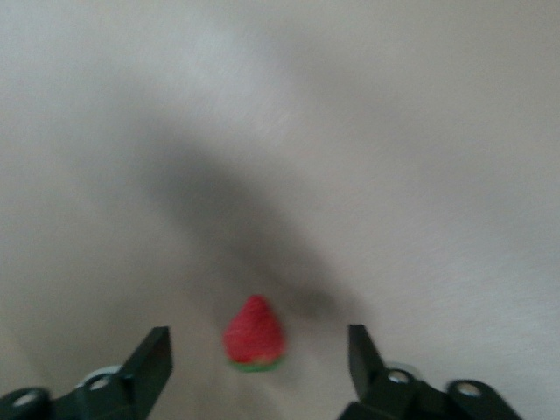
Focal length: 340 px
closest to lens, pixel (29, 84) or the small red strawberry near (255, 336) = small red strawberry near (255, 336)
closest to lens, pixel (356, 359) or pixel (380, 281) = pixel (356, 359)
pixel (363, 241) range from camera (mm) = 194
estimated depth of pixel (486, 222) (mm) = 182
